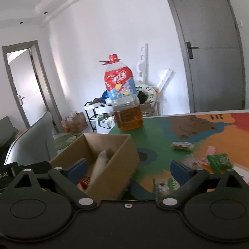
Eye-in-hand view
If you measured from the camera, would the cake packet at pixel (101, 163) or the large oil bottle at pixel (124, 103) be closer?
The cake packet.

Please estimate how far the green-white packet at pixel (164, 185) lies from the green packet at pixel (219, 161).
13.1cm.

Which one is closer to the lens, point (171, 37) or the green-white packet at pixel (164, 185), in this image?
The green-white packet at pixel (164, 185).

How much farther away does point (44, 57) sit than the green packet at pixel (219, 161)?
202.2cm.

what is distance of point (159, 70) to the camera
179.6cm.

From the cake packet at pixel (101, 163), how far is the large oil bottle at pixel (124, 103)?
26.5cm.

